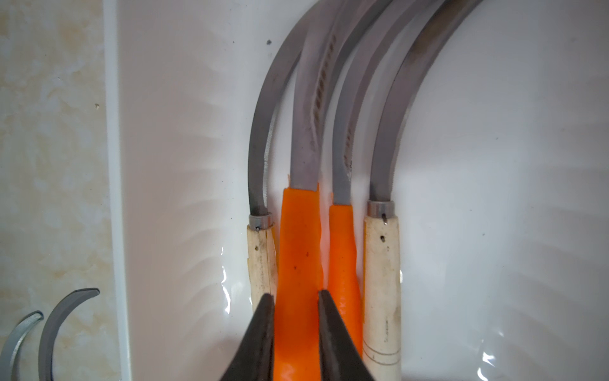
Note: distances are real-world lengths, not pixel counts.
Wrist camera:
Q: For the log: distance between the spot at pixel <53, 159> and the spot at pixel <288, 40>?
A: 24.7 centimeters.
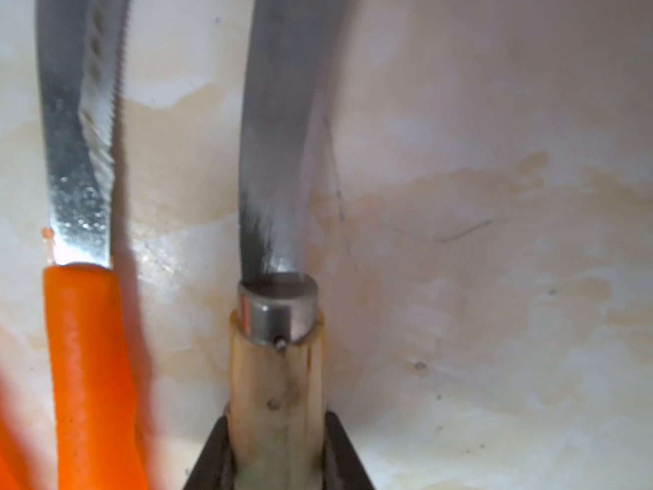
Q: For the log: distance between the orange-handled sickle near <93, 370> and the spot at pixel <114, 96>?
A: 5.8 centimeters.
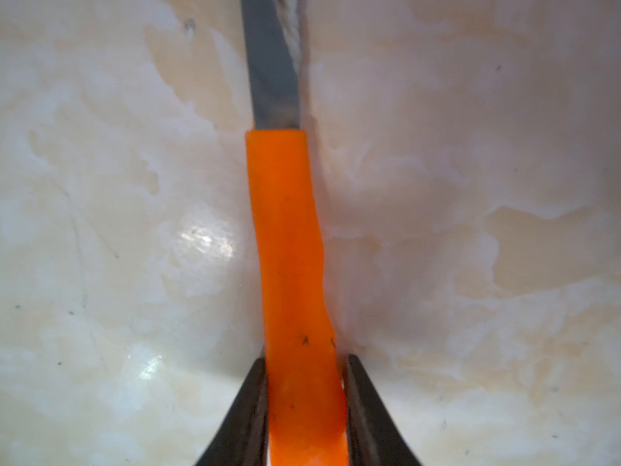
Q: For the log: distance between the small sickle near <292, 241> and the spot at pixel <220, 110>?
A: 3.9 centimeters.
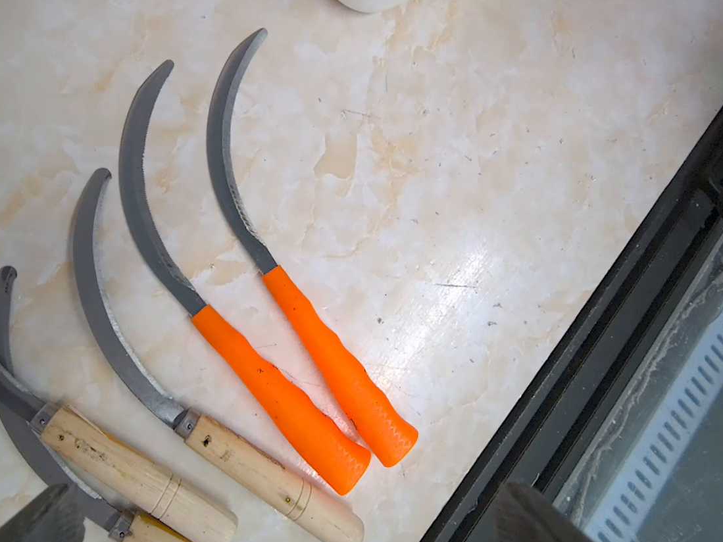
Q: For the log: distance between the worktop near <466, 156> and the spot at pixel <481, 312>?
A: 11.2 centimeters.
